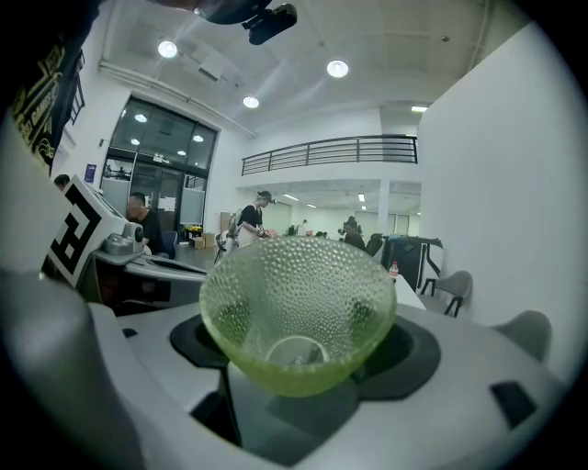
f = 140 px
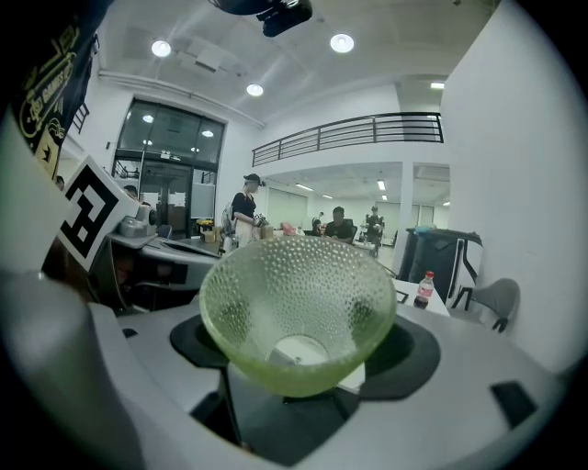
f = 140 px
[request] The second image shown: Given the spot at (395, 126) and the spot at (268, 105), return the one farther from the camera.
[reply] The spot at (268, 105) is more distant.
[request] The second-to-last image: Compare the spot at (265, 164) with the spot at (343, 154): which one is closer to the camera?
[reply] The spot at (343, 154) is in front.
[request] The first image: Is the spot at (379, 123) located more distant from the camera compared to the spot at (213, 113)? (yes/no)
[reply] no
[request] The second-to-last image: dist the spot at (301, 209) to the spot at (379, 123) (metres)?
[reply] Estimated: 5.64 m.
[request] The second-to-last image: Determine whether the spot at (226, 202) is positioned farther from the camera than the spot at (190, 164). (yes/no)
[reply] yes
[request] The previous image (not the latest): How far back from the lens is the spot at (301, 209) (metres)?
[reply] Around 7.91 m.
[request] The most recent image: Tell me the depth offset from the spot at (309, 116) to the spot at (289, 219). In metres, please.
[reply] About 4.11 m further away.
